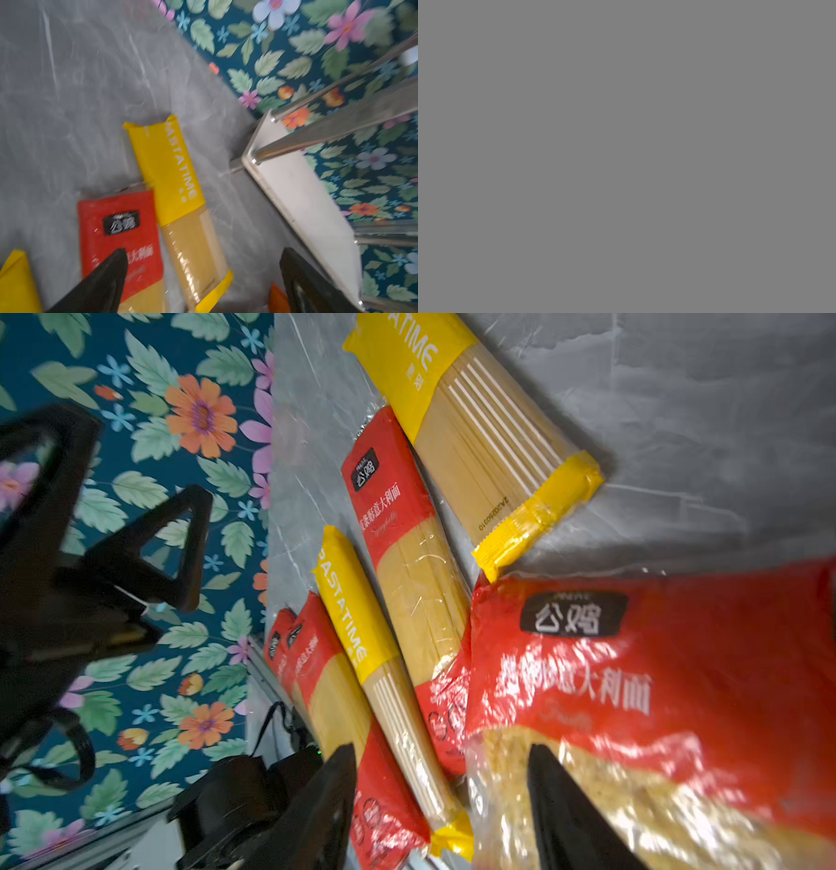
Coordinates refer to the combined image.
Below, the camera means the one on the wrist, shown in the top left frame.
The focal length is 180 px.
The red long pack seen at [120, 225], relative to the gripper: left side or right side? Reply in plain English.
Hmm, left.
